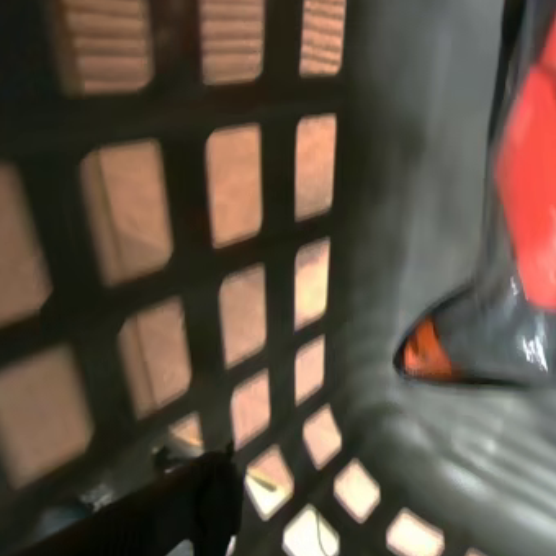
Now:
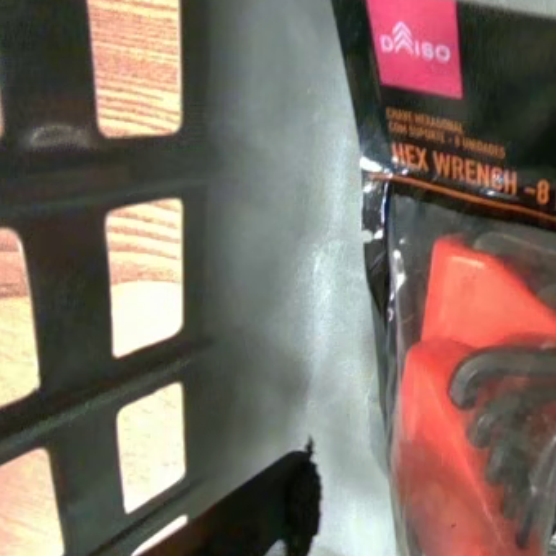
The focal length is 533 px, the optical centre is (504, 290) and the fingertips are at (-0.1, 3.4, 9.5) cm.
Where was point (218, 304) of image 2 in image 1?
[365, 61]
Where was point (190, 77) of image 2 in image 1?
out of view
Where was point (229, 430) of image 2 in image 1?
[363, 188]
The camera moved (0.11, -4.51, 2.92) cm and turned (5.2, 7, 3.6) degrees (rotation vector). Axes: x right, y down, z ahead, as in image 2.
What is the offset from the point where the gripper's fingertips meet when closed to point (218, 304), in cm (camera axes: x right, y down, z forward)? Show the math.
In image 1: (365, 61)
Lens distortion: small
Without the rotation = (365, 61) rotated by (-5.2, -7, -3.6) degrees = (286, 119)
Shift in y = 119 − 304 = -185 px
Pixels from centre = 119 − 290 = -171 px
Depth = (focal length × move down − pixels from centre × move ahead) ÷ shift = (533 × (-4.51) − (-171) × 2.92) ÷ (-185) = (-2403.83 − (-499.32)) ÷ (-185) = -1904.51 ÷ (-185) = 10.3 cm
Right of the camera = (x − centre x) × depth ÷ focal length = (218 − 504) × 10.3 ÷ 533 = -5.5 cm
Down from the camera = (y − centre y) × depth ÷ focal length = (304 − 290) × 10.3 ÷ 533 = 0.3 cm
Offset = (right, down, depth) − fingertips = (-5.5, 0.3, 10.3) − (-0.1, 3.4, 9.5) = (-5.4, -3.1, 0.8) cm
Between the fingers? no
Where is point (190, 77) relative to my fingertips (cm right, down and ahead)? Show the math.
In image 1: out of view, so can't triangulate
Depth ≈ 8.4 cm
Right of the camera = (x − centre x) × depth ÷ focal length = (190 − 504) × 8.4 ÷ 533 = -4.9 cm
Down from the camera = (y − centre y) × depth ÷ focal length = (77 − 290) × 8.4 ÷ 533 = -3.4 cm
Offset = (right, down, depth) − fingertips = (-4.9, -3.4, 8.4) − (-0.1, 3.4, 9.5) = (-4.8, -6.8, -1.1) cm
Between the fingers? no
